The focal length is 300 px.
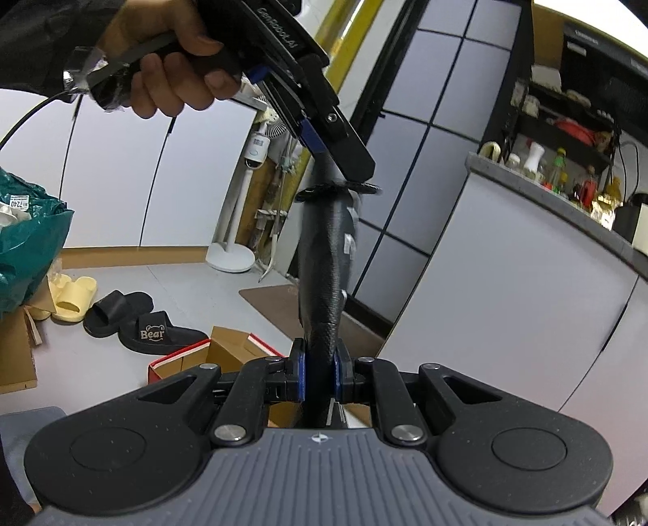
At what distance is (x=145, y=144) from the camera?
0.811 metres

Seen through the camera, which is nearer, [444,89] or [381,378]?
[381,378]

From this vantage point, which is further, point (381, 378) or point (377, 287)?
point (377, 287)

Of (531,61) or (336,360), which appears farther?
(531,61)

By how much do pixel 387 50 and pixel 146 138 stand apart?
3.691 feet

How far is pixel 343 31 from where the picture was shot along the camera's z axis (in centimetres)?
113.5

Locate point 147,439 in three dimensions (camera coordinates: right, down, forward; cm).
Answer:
(-3.7, 3.6, 5.0)

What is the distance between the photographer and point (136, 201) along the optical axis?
90.0 centimetres

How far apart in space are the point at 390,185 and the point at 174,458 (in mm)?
1297

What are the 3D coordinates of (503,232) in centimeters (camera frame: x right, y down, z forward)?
(39.3, -8.9, 55.1)

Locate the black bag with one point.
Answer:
(326, 259)

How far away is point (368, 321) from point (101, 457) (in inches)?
51.89

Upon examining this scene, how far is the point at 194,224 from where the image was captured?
115.9 cm

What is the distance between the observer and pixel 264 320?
1.106 m

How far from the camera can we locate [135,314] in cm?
74.3

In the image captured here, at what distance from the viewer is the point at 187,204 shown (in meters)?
1.079

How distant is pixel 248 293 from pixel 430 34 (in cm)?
148.4

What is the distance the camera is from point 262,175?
1.407 metres
